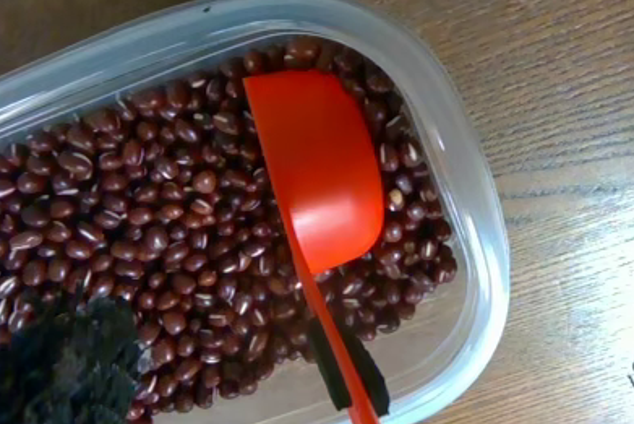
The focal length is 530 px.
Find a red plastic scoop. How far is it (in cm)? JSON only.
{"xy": [315, 142], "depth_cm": 14.0}
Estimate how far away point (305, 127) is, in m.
0.140
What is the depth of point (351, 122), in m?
0.143
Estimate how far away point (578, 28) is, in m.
0.187
